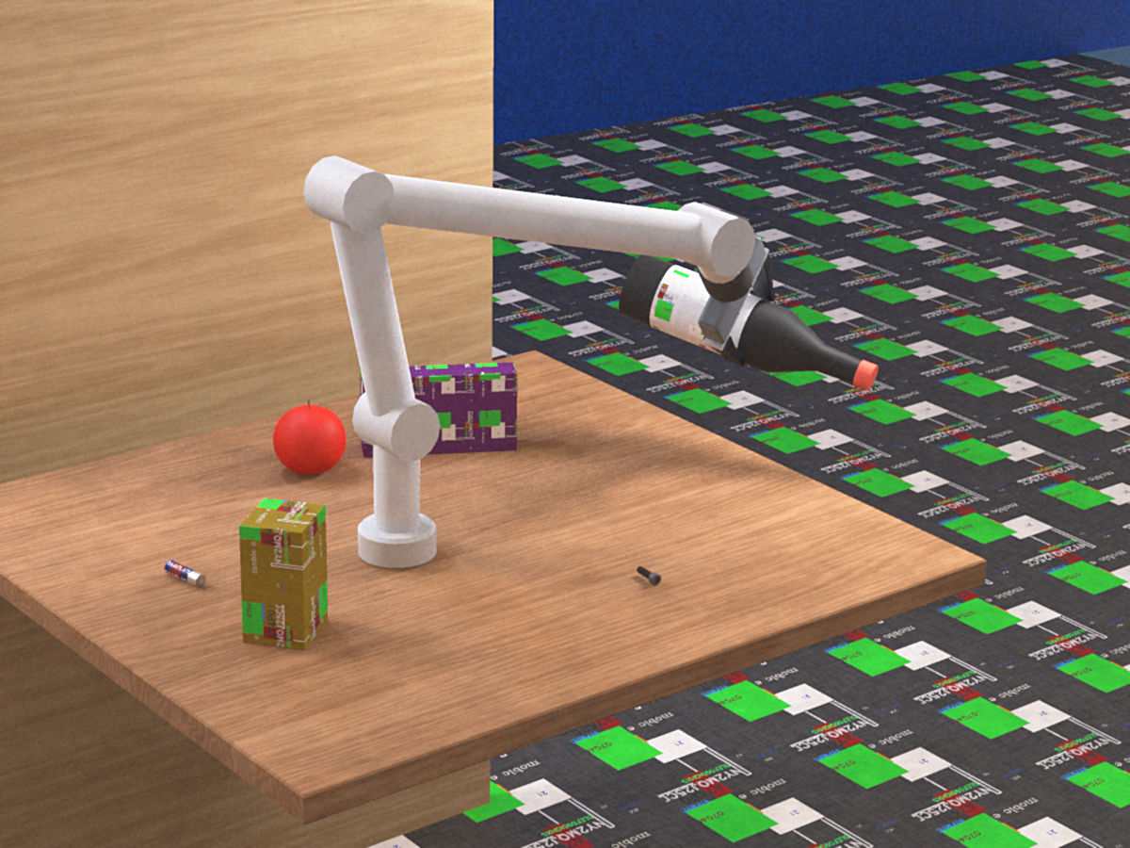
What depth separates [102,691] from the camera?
3.306 m

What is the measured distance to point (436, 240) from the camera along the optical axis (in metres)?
3.414

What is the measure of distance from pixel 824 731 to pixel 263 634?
4.996ft

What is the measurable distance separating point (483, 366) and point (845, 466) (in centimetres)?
193.1

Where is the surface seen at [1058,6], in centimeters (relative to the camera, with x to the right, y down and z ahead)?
(141.0, -119.2, 775.5)

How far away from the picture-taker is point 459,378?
120.88 inches

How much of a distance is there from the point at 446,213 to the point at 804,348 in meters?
0.548

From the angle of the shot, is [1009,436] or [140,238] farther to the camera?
[1009,436]

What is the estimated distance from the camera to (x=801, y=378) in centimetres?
534.5

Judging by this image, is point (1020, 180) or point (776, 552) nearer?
point (776, 552)

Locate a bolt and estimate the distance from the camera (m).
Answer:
[650, 576], 2.778 m

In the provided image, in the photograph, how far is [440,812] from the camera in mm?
3718

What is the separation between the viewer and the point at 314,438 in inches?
117.99

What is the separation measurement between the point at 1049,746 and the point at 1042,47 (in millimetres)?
4180

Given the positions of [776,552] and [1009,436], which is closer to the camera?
[776,552]

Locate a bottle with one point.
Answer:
[751,333]

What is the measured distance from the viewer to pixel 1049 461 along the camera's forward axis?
4963mm

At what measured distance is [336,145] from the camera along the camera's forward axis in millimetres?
3276

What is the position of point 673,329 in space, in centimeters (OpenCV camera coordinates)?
(12.4, -10.8, 309.4)
